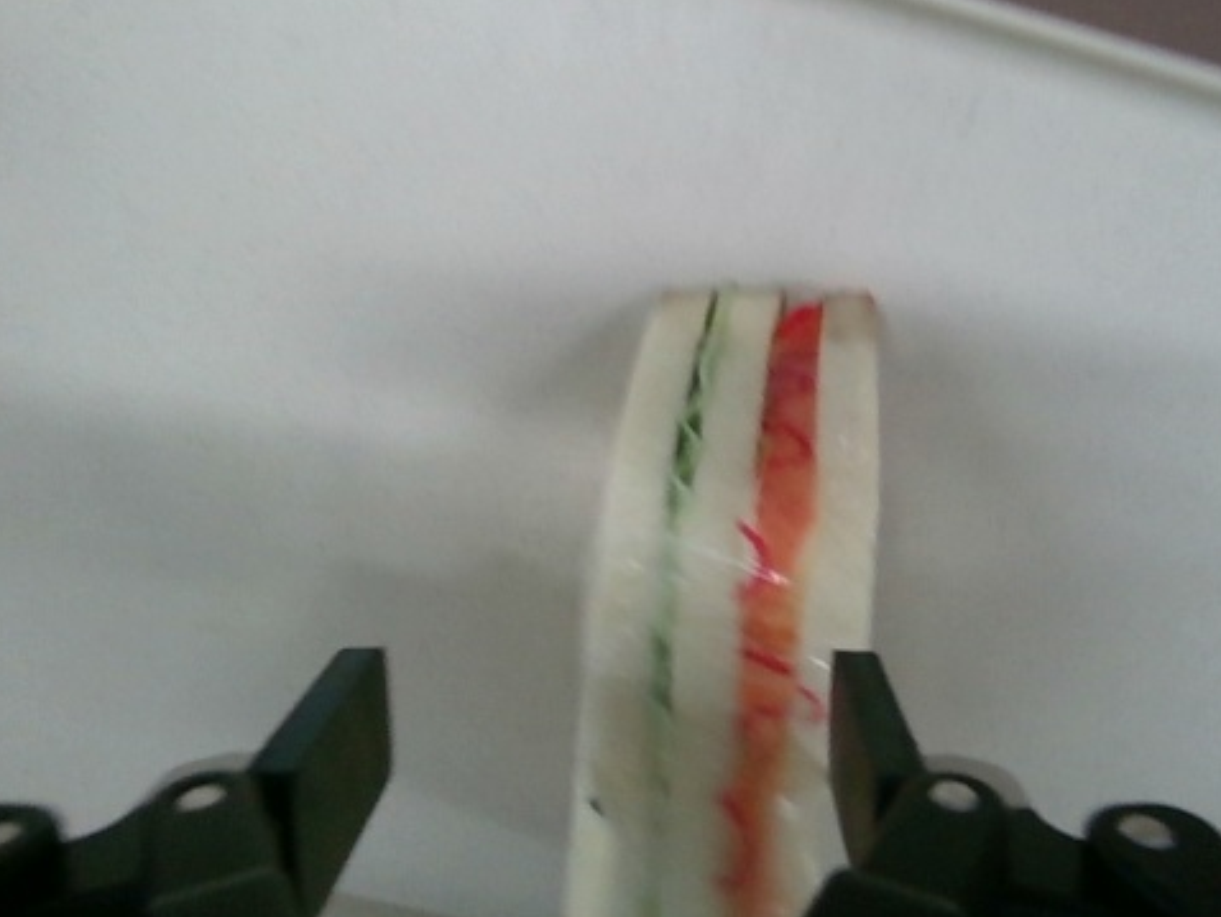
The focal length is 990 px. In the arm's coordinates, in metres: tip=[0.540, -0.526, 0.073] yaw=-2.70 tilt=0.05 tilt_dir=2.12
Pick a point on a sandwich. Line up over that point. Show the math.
Sandwich: pixel (734, 606)
Where the gripper would land: (618, 656)
Offset right in the image ~ 0.020 m
Offset up in the image ~ 0.009 m
Image right, in the arm's axes = (cos(yaw), sin(yaw)) = (cos(-2.70), sin(-2.70)) = (-0.904, -0.427)
Image up, in the arm's axes = (-sin(yaw), cos(yaw)) = (0.427, -0.904)
Move = offset right * image right + offset up * image up = 0.020 * (-0.904, -0.427) + 0.009 * (0.427, -0.904) = (-0.014, -0.017) m
Target = tip + move = (0.540, -0.526) + (-0.014, -0.017) = (0.526, -0.543) m
Distance to move = sqrt((-0.014)**2 + (-0.017)**2) = 0.022 m
Lined up before moving (within 0.02 m)? 0.022 >= 0.02, so no
